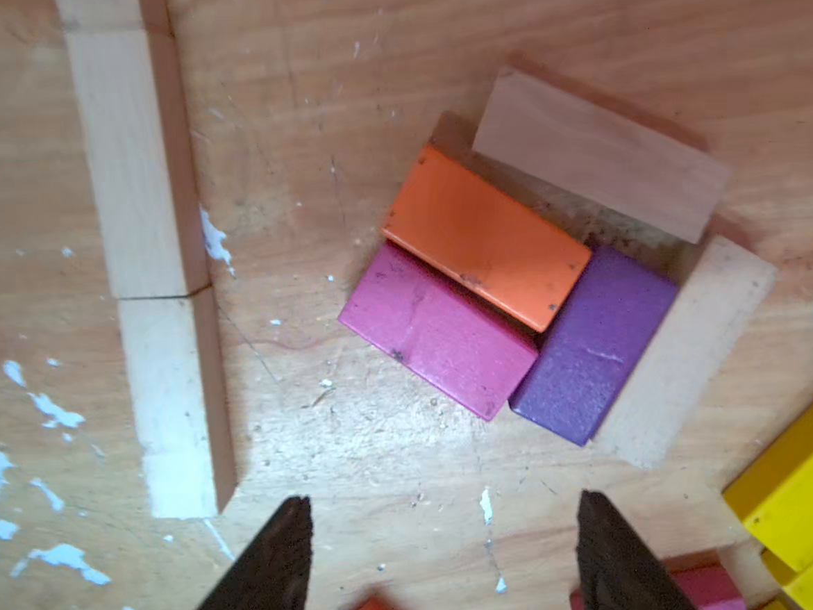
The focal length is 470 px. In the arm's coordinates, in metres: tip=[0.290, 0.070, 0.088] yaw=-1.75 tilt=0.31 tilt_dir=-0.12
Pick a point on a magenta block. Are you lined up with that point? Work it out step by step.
Magenta block: pixel (437, 329)
Spot straight below the gripper: (454, 390)
Offset right in the image ≈ -0.006 m
Offset up in the image ≈ 0.019 m
Image right, in the arm's axes = (cos(yaw), sin(yaw)) = (cos(-1.75), sin(-1.75)) = (-0.178, -0.984)
Image up, in the arm's axes = (-sin(yaw), cos(yaw)) = (0.984, -0.178)
Move = offset right · image right + offset up · image up = -0.006 · (-0.178, -0.984) + 0.019 · (0.984, -0.178) = (0.020, 0.003) m
Target = tip + move = (0.290, 0.070) + (0.020, 0.003) = (0.310, 0.073) m
Length of the move = √(0.020² + 0.003²) = 0.02022 m
Lined up (within 0.02 m)? 0.02022 ≥ 0.02, so no
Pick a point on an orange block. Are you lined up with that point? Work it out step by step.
Orange block: pixel (486, 237)
Spot straight below the gripper: (454, 390)
Offset right in the image ≈ 0.010 m
Offset up in the image ≈ 0.047 m
Image right, in the arm's axes = (cos(yaw), sin(yaw)) = (cos(-1.75), sin(-1.75)) = (-0.178, -0.984)
Image up, in the arm's axes = (-sin(yaw), cos(yaw)) = (0.984, -0.178)
Move = offset right · image right + offset up · image up = 0.010 · (-0.178, -0.984) + 0.047 · (0.984, -0.178) = (0.044, -0.018) m
Target = tip + move = (0.290, 0.070) + (0.044, -0.018) = (0.334, 0.052) m
Length of the move = √(0.044² + (-0.018)²) = 0.048 m
Lined up (within 0.02 m)? 0.048 ≥ 0.02, so no
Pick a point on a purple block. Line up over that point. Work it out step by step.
Purple block: pixel (594, 347)
Spot straight below the gripper: (454, 390)
Offset right in the image ≈ 0.045 m
Offset up in the image ≈ 0.014 m
Image right, in the arm's axes = (cos(yaw), sin(yaw)) = (cos(-1.75), sin(-1.75)) = (-0.178, -0.984)
Image up, in the arm's axes = (-sin(yaw), cos(yaw)) = (0.984, -0.178)
Move = offset right · image right + offset up · image up = 0.045 · (-0.178, -0.984) + 0.014 · (0.984, -0.178) = (0.006, -0.047) m
Target = tip + move = (0.290, 0.070) + (0.006, -0.047) = (0.296, 0.023) m
Length of the move = √(0.006² + (-0.047)²) = 0.047 m
Lined up already (within 0.02 m)? 0.047 ≥ 0.02, so no
